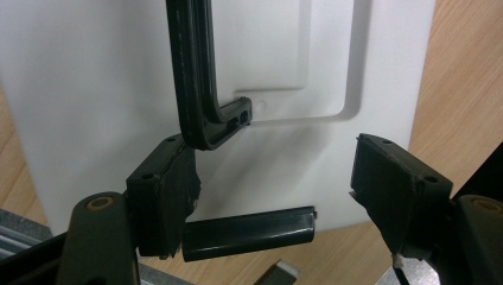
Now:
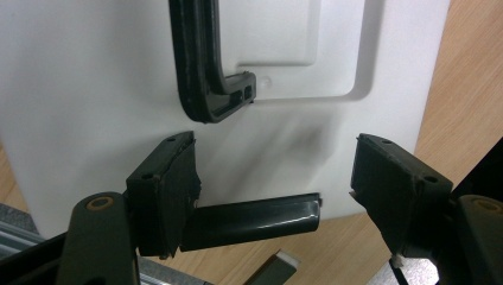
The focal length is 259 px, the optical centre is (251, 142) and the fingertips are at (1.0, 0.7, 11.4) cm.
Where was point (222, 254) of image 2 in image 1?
[224, 264]
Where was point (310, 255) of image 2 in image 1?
[309, 265]
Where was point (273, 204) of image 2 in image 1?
[270, 217]
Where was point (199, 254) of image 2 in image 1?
[202, 264]
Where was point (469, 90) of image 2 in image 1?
[459, 105]
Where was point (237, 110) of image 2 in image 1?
[233, 134]
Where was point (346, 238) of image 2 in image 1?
[345, 247]
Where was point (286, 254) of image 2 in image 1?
[286, 264]
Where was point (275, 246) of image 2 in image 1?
[275, 256]
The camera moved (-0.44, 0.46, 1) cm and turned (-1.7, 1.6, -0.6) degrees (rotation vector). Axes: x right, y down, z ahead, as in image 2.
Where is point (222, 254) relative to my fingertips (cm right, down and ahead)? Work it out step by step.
Same point in image 1: (224, 264)
Lens distortion: small
Corrected for the turn = (224, 264) rotated by (1.7, -1.6, 0.6) degrees = (216, 255)
Disparity in x = 216 − 222 = -6 px, too small to triangulate
Estimated depth ≈ 15.3 cm
Right of the camera = (x − centre x) × depth / focal length = (222 − 251) × 15.3 / 259 = -1.7 cm
Down from the camera = (y − centre y) × depth / focal length = (254 − 142) × 15.3 / 259 = 6.6 cm
Offset = (right, down, depth) − fingertips = (-1.7, 6.6, 15.3) − (1.0, 0.7, 11.4) = (-2.7, 5.9, 3.9) cm
Between the fingers? no
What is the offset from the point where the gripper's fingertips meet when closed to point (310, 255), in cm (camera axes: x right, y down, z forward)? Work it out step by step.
Same point in image 1: (309, 265)
Lens distortion: small
Corrected for the turn = (309, 265) rotated by (1.7, -1.6, 0.6) degrees = (300, 256)
Disparity in x = 300 − 310 = -10 px
Pixels from centre = 300 − 251 = 49 px
Depth = (focal length × move right − pixels from centre × move ahead) / disparity = (259 × (-0.44) − 49 × 1) / (-10) = (-113.96 − 49) / (-10) = -162.96 / (-10) = 16.3 cm
Right of the camera = (x − centre x) × depth / focal length = (310 − 251) × 16.3 / 259 = 3.7 cm
Down from the camera = (y − centre y) × depth / focal length = (255 − 142) × 16.3 / 259 = 7.1 cm
Offset = (right, down, depth) − fingertips = (3.7, 7.1, 16.3) − (1.0, 0.7, 11.4) = (2.7, 6.4, 4.9) cm
Between the fingers? no
